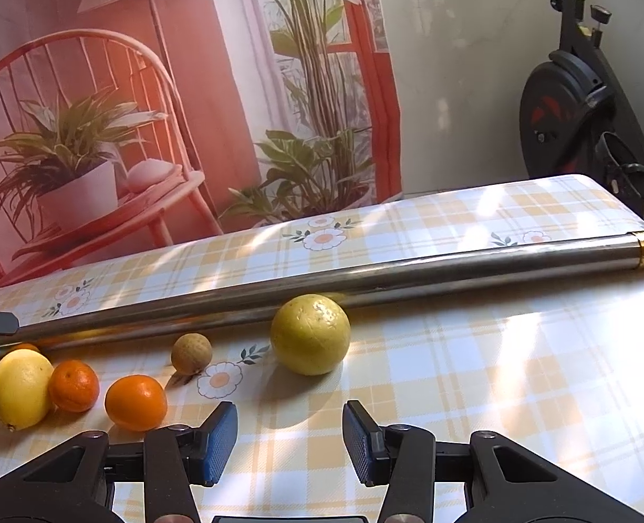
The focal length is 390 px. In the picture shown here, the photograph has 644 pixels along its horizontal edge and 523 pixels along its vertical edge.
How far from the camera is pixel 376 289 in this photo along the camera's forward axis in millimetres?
253

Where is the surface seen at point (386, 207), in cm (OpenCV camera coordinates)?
(6.5, -5.5, 39.2)

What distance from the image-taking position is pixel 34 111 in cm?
45.6

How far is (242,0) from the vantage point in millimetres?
584

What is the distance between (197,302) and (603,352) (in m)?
0.277

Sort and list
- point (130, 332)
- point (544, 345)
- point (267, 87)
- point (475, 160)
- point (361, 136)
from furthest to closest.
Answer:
point (475, 160)
point (361, 136)
point (267, 87)
point (130, 332)
point (544, 345)

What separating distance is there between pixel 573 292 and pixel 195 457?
0.268m

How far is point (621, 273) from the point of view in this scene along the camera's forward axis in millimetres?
246

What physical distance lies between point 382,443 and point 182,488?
0.176 feet

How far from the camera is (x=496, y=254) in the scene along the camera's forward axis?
0.818ft

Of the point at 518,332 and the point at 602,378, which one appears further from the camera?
the point at 518,332

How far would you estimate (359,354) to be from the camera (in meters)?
0.236

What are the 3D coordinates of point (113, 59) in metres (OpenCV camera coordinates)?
(-0.317, -0.337, 0.502)

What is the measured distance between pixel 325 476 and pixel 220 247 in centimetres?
26.0

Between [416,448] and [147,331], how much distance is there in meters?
0.241

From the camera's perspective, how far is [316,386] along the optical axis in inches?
8.73

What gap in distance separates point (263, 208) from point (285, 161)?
108mm

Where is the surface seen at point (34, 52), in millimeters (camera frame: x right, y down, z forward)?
(-418, -342, 414)

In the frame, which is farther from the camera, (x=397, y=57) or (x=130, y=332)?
(x=397, y=57)

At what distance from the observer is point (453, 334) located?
235 millimetres

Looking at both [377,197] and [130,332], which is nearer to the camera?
[130,332]

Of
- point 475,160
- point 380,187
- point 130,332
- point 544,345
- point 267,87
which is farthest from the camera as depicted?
point 475,160

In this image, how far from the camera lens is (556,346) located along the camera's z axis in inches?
8.27
